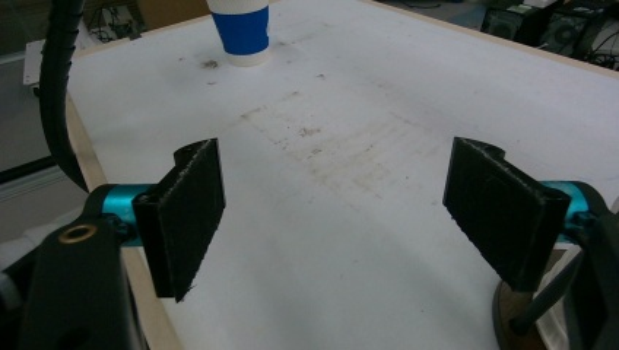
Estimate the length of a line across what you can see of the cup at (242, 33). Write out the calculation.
True size ≈ 5.8 cm
Edge pixels: (219, 33), (266, 33)
Apparent size = 266 - 219 = 47 px
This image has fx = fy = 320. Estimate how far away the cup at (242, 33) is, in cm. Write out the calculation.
Distance from the camera = focal length × true size / apparent size = 320 × 5.8 / 47 = 39.5 cm
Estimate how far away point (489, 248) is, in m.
0.088
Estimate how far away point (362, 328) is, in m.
0.180
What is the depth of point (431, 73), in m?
0.390
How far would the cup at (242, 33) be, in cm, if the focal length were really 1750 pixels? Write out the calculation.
Distance from the camera = focal length × true size / apparent size = 1750 × 5.8 / 47 = 216.0 cm
